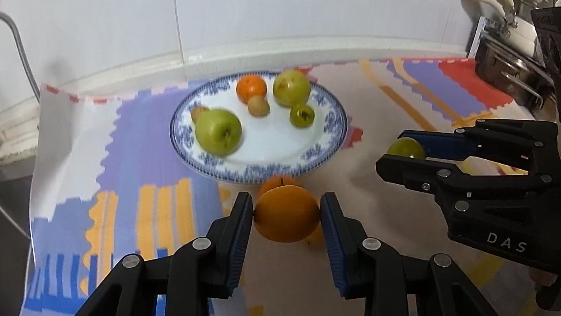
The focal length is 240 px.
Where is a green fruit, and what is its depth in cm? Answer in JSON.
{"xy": [217, 128], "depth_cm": 22.9}
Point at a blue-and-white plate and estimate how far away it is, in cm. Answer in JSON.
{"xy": [272, 147], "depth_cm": 26.5}
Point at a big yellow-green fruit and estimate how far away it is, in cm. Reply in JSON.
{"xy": [407, 147], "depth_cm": 14.8}
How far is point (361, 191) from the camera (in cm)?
22.7
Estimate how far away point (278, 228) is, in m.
0.112
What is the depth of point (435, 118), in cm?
33.0
